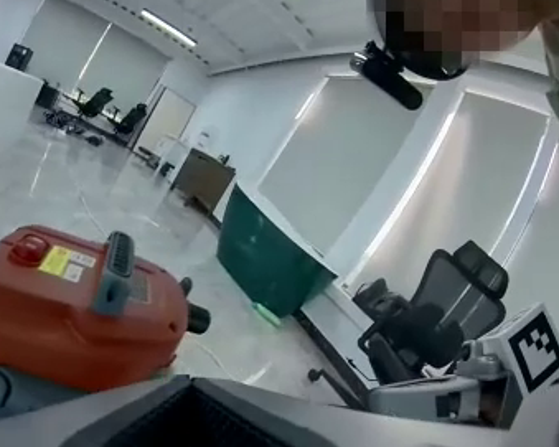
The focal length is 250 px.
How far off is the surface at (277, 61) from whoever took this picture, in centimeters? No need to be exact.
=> 414 centimeters.
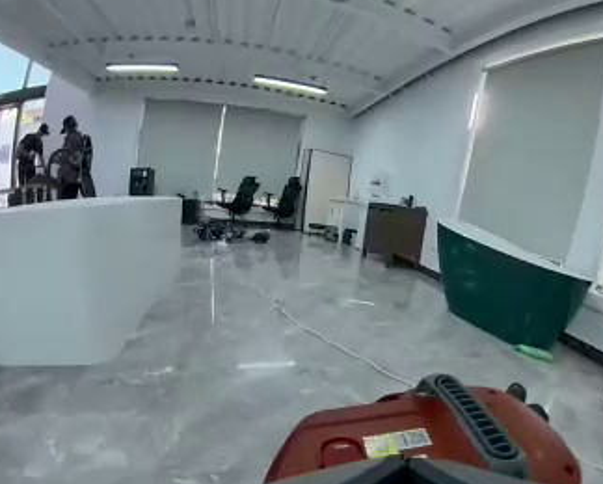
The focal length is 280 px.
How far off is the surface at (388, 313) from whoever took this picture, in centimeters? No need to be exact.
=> 167 centimeters.
